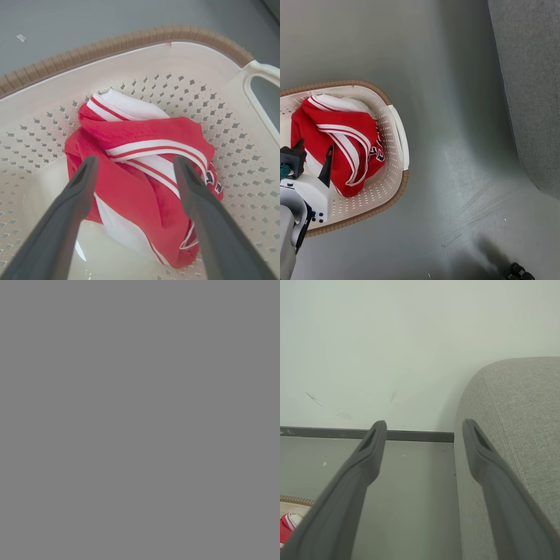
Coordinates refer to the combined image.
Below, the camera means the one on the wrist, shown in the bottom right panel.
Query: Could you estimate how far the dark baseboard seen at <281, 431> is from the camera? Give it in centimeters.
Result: 66.6 cm
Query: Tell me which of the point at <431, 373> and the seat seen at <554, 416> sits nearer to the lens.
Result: The seat seen at <554, 416>
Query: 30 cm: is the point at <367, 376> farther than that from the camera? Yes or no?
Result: Yes
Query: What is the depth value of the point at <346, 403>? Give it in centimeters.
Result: 56.8 cm
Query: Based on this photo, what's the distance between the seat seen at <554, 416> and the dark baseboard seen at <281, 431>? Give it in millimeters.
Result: 788 mm
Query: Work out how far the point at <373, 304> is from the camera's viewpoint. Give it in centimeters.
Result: 39.8 cm
